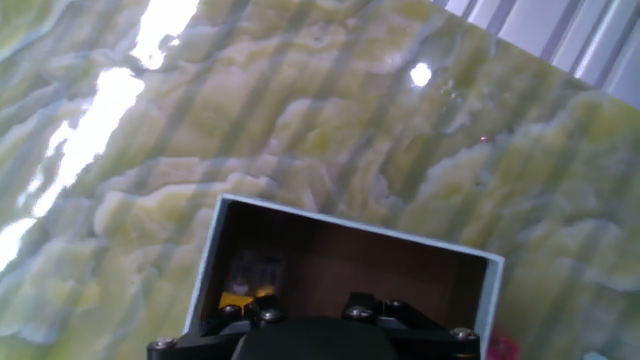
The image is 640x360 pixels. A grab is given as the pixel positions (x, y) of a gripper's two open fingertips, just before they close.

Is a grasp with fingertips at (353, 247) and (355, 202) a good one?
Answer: Yes

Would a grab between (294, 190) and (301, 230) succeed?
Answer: Yes

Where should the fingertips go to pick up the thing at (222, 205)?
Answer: [[345, 197], [351, 249]]

